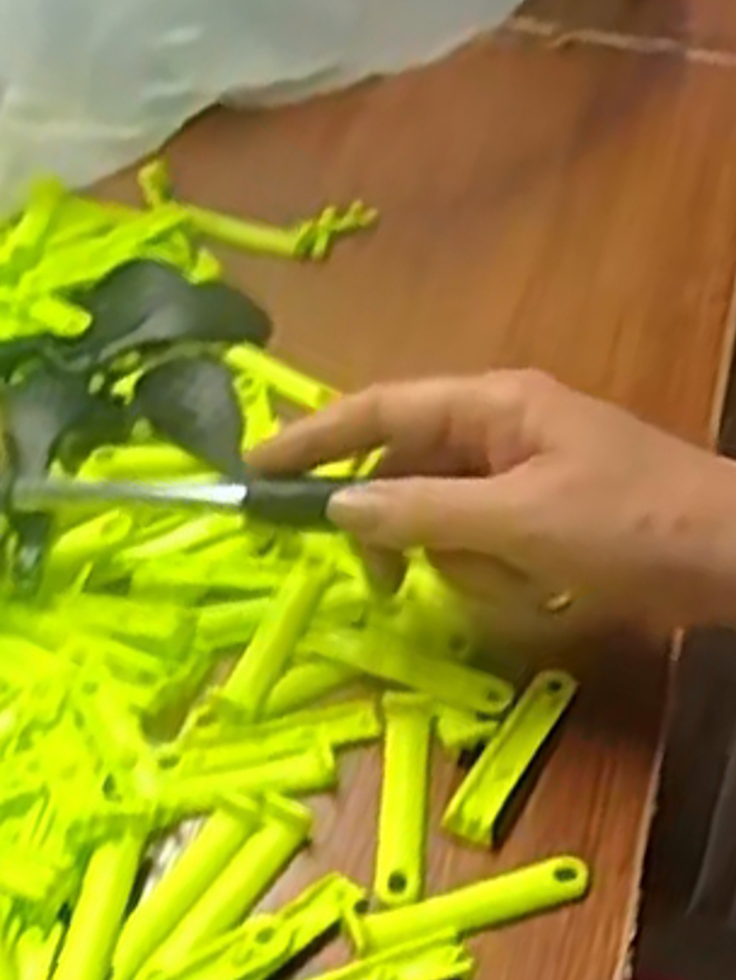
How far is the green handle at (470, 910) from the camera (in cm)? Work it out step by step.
Opposite edges: (352, 943), (588, 876)
Physical size ≈ 7.4 cm
Size in the image = √((588 − 352)² + (943 − 876)²) = 245 px
Focal length ≈ 1480 px
Depth = focal length × physical size / size in the image = 1480 × 7.4 / 245 = 44.7 cm
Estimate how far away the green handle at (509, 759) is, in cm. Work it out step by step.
Opposite edges: (554, 671), (463, 844)
Physical size ≈ 6.4 cm
Size in the image = √((554 − 463)² + (844 − 671)²) = 195 px
Depth = focal length × physical size / size in the image = 1480 × 6.4 / 195 = 48.6 cm
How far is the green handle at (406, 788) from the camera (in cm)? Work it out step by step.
Opposite edges: (408, 694), (396, 905)
Physical size ≈ 6.8 cm
Size in the image = √((408 − 396)² + (905 − 694)²) = 211 px
Depth = focal length × physical size / size in the image = 1480 × 6.8 / 211 = 47.7 cm
